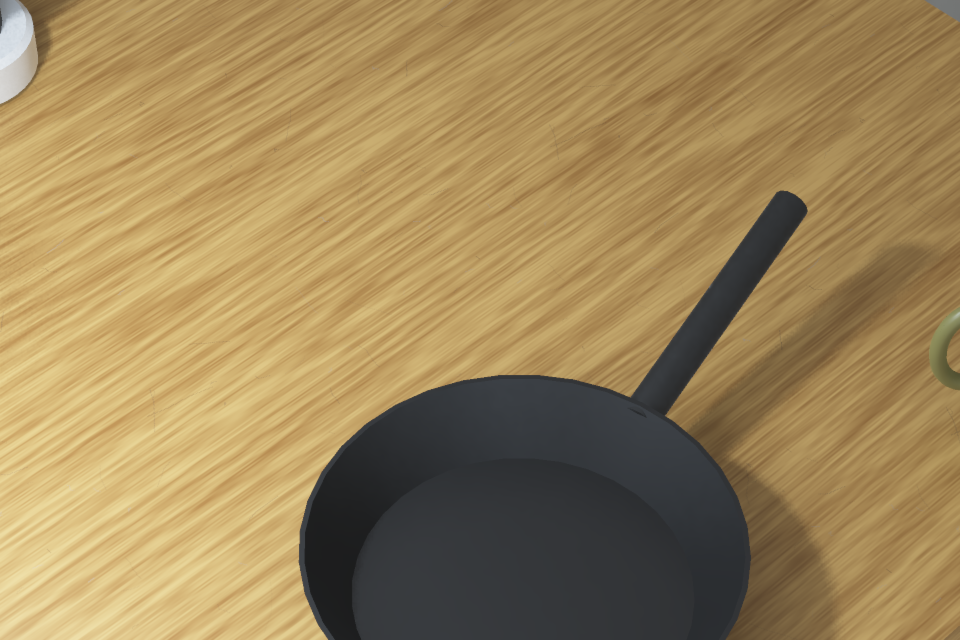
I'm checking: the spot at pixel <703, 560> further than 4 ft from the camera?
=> yes
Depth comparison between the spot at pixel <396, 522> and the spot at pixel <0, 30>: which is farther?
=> spot at pixel <0, 30>
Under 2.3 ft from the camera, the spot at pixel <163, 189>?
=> no
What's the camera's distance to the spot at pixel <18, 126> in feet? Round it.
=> 6
